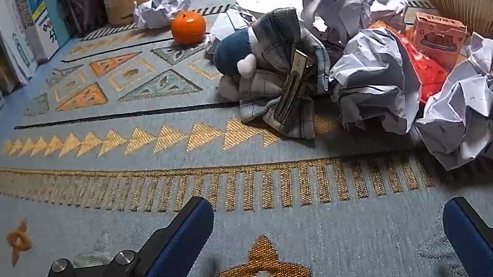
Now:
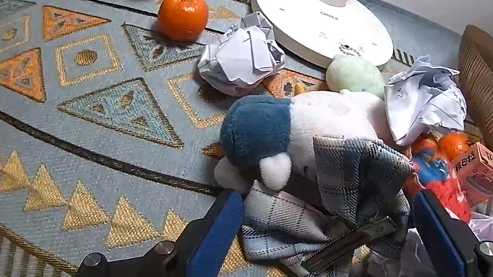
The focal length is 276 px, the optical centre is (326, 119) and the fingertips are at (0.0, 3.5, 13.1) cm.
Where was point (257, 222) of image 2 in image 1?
[245, 99]
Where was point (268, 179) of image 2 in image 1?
[244, 70]
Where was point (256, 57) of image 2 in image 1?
[234, 22]
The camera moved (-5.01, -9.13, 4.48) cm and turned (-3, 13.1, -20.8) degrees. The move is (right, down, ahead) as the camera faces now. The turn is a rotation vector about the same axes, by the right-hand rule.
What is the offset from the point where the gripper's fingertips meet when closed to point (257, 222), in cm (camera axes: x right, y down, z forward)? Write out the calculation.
Same point in image 1: (245, 99)
Lens distortion: small
Corrected for the turn = (245, 99) rotated by (3, -13.1, 20.8) degrees = (188, 39)
Parallax in y = 39 - 222 = -183 px
Pixels from centre = 39 - 119 = -80 px
Depth = (focal length * move down - pixels from centre * move ahead) / parallax = (276 * (-9.13) - (-80) * 4.48) / (-183) = (-2519.88 - (-358.4)) / (-183) = -2161.48 / (-183) = 11.8 cm
Right of the camera: about -3.2 cm
Down from the camera: about 4.7 cm
Offset = (right, down, depth) - fingertips = (-3.2, 4.7, 11.8) - (0.0, 3.5, 13.1) = (-3.2, 1.2, -1.3) cm
Between the fingers? maybe
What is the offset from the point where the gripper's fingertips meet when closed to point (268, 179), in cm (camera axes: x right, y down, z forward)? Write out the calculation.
Same point in image 1: (244, 70)
Lens distortion: small
Corrected for the turn = (244, 70) rotated by (3, -13.1, 20.8) degrees = (198, 9)
Parallax in y = 9 - 179 = -170 px
Pixels from centre = 9 - 119 = -110 px
Depth = (focal length * move down - pixels from centre * move ahead) / parallax = (276 * (-9.13) - (-110) * 4.48) / (-170) = (-2519.88 - (-492.8)) / (-170) = -2027.08 / (-170) = 11.9 cm
Right of the camera: about -2.6 cm
Down from the camera: about 2.7 cm
Offset = (right, down, depth) - fingertips = (-2.6, 2.7, 11.9) - (0.0, 3.5, 13.1) = (-2.6, -0.8, -1.2) cm
Between the fingers? maybe
